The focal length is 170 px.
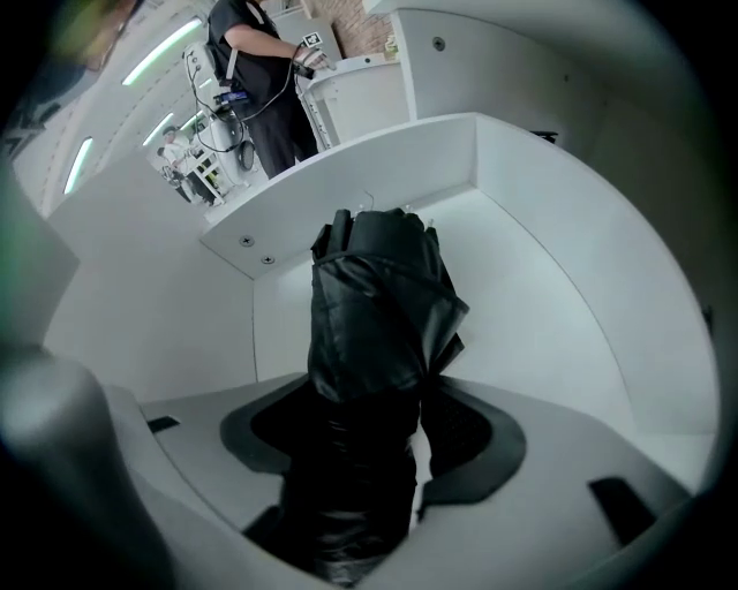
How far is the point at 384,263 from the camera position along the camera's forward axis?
8.4 cm

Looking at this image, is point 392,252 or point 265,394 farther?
point 392,252

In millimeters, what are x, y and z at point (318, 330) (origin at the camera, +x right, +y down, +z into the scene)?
(-27, 21, 87)

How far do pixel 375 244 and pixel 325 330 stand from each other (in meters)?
0.05

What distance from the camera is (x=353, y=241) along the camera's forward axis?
0.10 meters

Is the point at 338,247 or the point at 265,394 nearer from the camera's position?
the point at 265,394

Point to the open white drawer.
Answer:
(542, 277)

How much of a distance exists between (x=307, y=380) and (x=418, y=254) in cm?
9.1

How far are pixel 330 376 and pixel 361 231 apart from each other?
0.259 ft

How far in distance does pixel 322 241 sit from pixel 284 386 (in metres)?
0.09

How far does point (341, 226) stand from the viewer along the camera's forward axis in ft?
0.33

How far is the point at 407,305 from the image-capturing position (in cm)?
8.6

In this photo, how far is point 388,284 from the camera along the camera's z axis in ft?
0.28

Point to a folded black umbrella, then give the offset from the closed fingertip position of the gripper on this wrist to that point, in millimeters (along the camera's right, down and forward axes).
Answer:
[382,299], offset (12, -49, -23)

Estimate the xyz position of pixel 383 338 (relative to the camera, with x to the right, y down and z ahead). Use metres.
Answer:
(0.006, 0.023, 0.080)

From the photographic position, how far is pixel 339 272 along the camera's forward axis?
0.284 feet

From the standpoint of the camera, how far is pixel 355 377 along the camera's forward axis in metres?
0.08

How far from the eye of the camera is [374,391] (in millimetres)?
77
